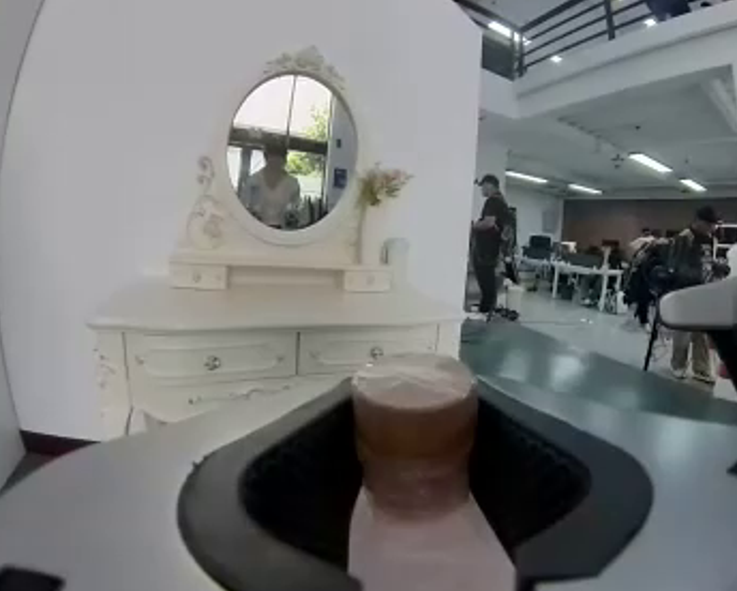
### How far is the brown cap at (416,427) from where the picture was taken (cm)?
~8.3 cm.

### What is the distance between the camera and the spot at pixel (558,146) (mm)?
~3838 mm.

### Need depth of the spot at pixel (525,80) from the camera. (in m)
~2.732 m.

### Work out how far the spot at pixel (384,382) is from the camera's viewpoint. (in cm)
~9.4 cm.

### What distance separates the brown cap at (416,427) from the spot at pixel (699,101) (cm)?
~442.5 cm.

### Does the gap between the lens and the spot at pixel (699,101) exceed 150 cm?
Yes.

